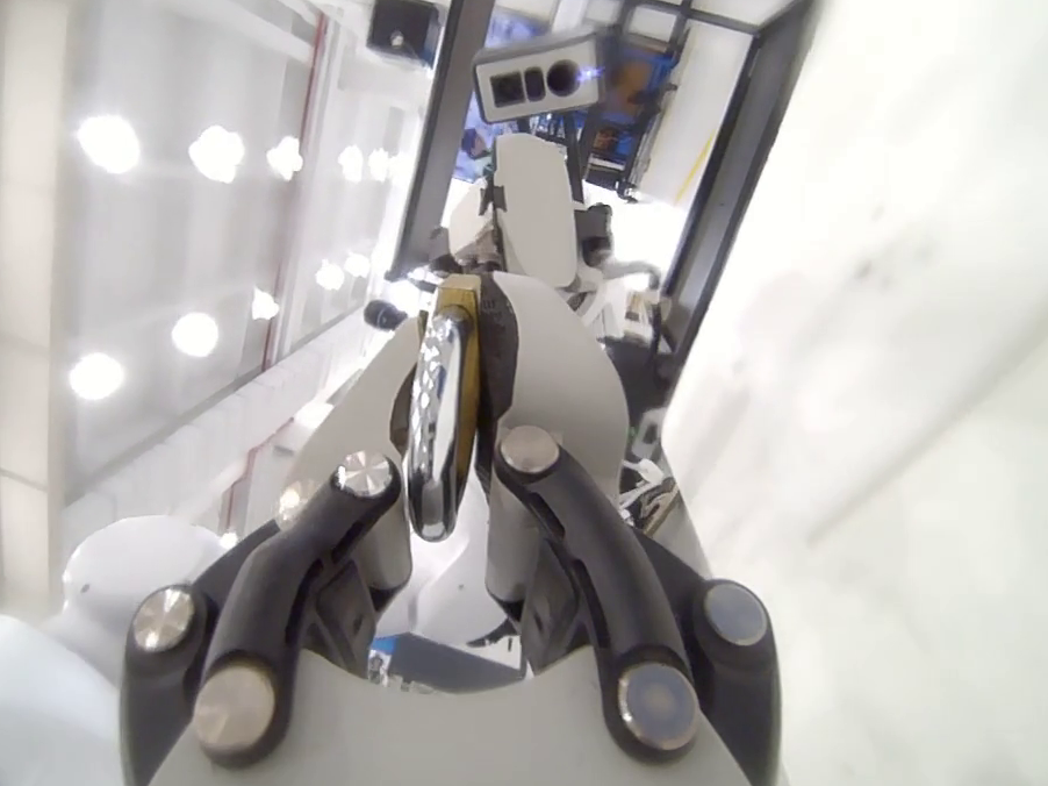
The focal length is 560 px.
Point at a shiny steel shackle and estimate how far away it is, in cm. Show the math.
Location: (440, 405)
Opposite edges: (410, 404), (477, 411)
Span in the image = √((477 - 410)² + (411 - 404)²) = 67 px
Actual span ≈ 1.3 cm
Distance = focal length × actual span / span in the image = 560 × 1.3 / 67 = 10.9 cm
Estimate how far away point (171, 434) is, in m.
5.058
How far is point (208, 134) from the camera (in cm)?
439.7
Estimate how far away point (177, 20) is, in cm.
381.5
